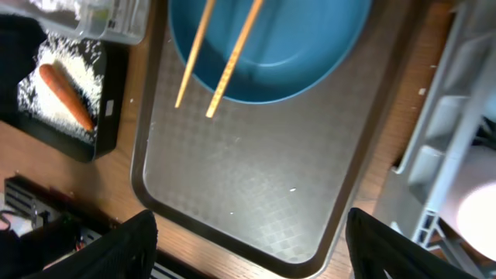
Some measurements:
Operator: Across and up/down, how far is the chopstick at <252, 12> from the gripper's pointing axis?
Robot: right: 5 millimeters; up: 81 millimeters
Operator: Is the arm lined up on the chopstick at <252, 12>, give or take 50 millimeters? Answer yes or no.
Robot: no
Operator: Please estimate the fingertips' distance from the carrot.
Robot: 449 millimeters
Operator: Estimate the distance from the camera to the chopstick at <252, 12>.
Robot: 235 millimeters
